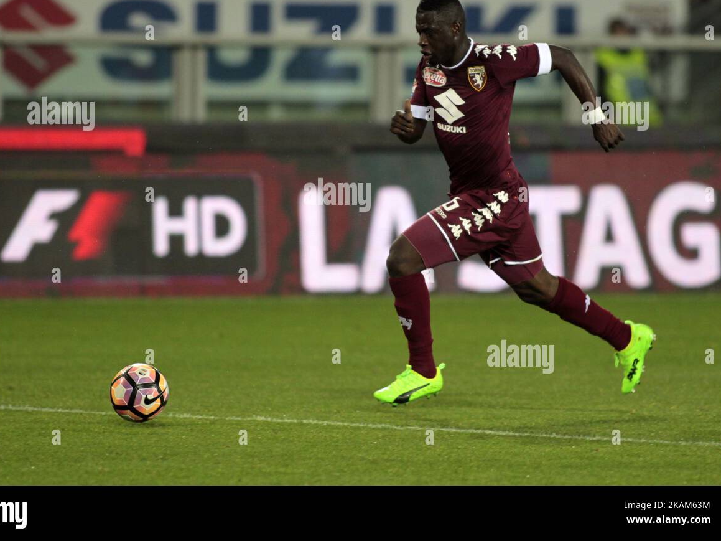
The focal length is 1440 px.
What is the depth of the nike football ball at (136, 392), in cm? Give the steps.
Opposite edges: (139, 362), (139, 422)
Physical span ≈ 29.4 cm
Span in pixels = 422 − 362 = 60 px
Distance = focal length × physical span / span in pixels = 1440 × 29.4 / 60 = 705.6 cm
